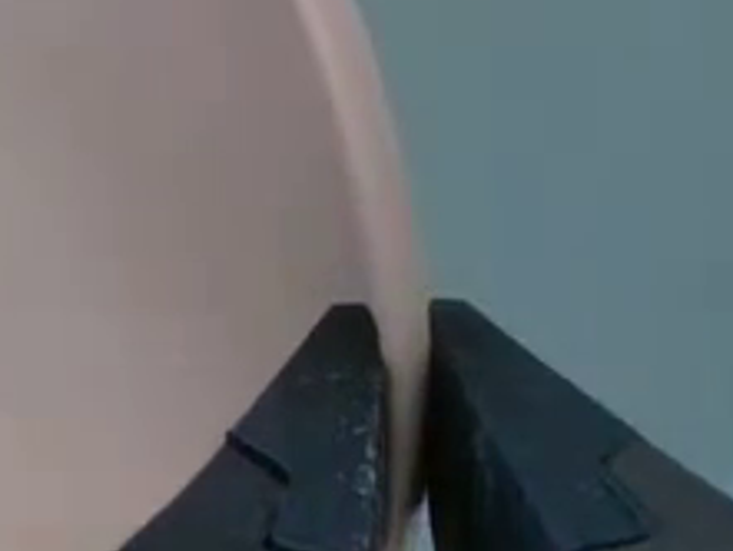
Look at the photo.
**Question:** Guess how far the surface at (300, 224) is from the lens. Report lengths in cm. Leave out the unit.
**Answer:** 12.1

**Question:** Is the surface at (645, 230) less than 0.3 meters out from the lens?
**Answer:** yes

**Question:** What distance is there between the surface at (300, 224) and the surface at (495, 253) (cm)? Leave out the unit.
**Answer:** 6.6

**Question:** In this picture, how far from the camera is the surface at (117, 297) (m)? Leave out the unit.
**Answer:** 0.146

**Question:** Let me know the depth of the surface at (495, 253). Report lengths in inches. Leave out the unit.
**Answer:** 7.1

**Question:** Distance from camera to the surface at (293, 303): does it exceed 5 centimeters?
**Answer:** yes

